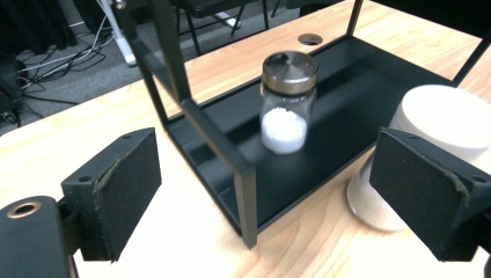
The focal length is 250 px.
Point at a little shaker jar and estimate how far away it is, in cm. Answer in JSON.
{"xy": [291, 67], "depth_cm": 22.8}
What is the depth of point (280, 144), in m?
0.27
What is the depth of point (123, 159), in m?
0.07
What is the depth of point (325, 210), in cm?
25.5
